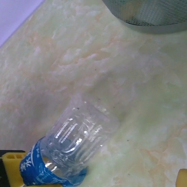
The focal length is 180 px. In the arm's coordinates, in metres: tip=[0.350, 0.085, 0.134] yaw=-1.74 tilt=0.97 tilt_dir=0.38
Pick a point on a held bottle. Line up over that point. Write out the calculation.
Held bottle: at (75, 138)
Where the gripper would land: (157, 175)
Offset right in the image ~ -0.068 m
Offset up in the image ~ 0.041 m
Image right, in the arm's axes = (cos(yaw), sin(yaw)) = (cos(-1.74), sin(-1.74)) = (-0.168, -0.986)
Image up, in the arm's axes = (-sin(yaw), cos(yaw)) = (0.986, -0.168)
Move = offset right * image right + offset up * image up = -0.068 * (-0.168, -0.986) + 0.041 * (0.986, -0.168) = (0.052, 0.060) m
Goal = tip + move = (0.350, 0.085) + (0.052, 0.060) = (0.402, 0.145) m
Distance to move = sqrt(0.052**2 + 0.060**2) = 0.079 m
Lined up already (within 0.02 m)? 0.079 >= 0.02, so no
